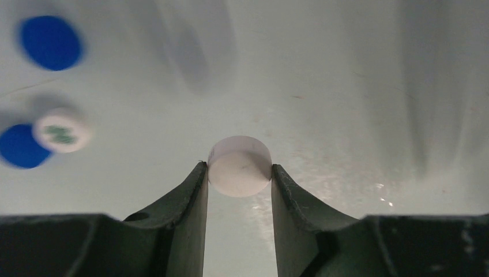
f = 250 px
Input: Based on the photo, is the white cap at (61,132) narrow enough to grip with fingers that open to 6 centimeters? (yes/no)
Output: Yes
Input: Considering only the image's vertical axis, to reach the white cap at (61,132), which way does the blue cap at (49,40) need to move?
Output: Down
